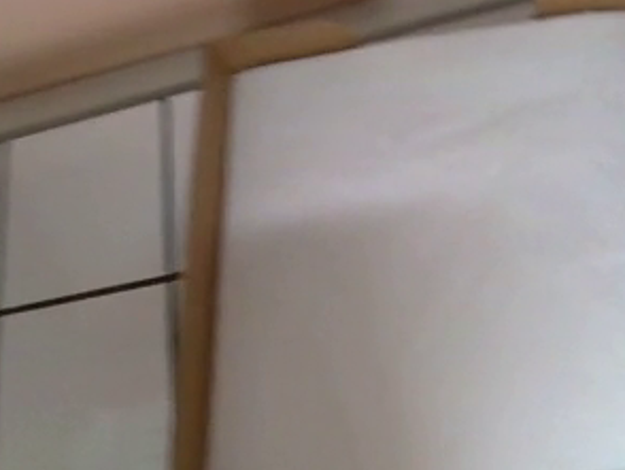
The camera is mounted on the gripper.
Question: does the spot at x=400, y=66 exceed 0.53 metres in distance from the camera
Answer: no

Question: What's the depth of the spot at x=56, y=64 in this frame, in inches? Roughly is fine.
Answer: 18 inches

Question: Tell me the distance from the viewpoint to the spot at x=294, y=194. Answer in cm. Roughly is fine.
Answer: 36 centimetres

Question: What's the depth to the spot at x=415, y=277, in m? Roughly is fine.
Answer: 0.33 metres

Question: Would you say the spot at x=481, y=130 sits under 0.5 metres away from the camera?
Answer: yes

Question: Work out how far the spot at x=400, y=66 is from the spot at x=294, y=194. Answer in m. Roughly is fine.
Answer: 0.07 metres

